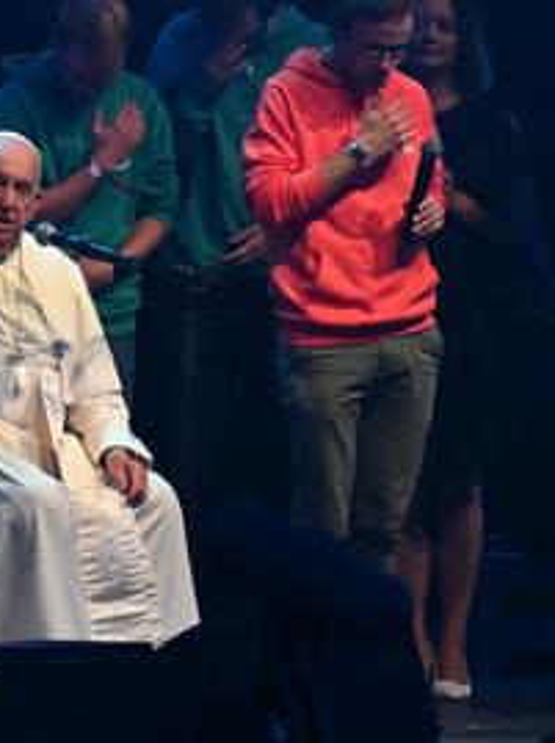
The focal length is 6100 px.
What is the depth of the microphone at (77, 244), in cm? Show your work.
Edges: (29, 225), (135, 266)
True span parallel to the image plane ≈ 30.8 cm
Apparent span = √((135 - 29)² + (266 - 225)²) = 114 px
Depth = focal length × true span / apparent span = 6100 × 30.8 / 114 = 1648.1 cm
